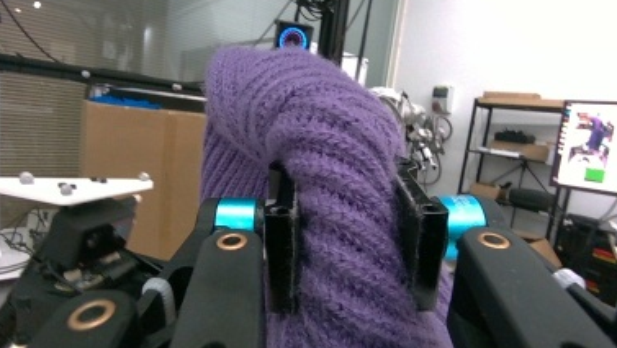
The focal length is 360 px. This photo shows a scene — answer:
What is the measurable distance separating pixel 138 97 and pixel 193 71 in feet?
2.92

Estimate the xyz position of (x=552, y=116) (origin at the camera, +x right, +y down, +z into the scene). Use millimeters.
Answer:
(1964, -462, 2873)

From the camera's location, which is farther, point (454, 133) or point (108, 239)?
point (454, 133)

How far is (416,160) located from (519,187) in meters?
0.87

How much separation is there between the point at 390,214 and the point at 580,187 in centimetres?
178.5

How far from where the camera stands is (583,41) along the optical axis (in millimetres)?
2654

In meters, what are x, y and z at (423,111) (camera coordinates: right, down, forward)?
(1.105, -0.601, 3.445)

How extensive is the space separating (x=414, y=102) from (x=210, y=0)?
217.4cm

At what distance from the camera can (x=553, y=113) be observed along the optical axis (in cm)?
285.2

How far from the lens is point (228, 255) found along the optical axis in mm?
68

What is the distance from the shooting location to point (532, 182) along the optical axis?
304.4 cm

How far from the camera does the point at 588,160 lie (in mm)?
1460

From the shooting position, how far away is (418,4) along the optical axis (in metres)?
3.58

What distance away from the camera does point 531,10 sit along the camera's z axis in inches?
113.60

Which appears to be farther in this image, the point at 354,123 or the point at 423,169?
the point at 423,169

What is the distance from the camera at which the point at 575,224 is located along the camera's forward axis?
2.42 m

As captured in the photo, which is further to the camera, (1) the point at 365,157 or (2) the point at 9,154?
(2) the point at 9,154

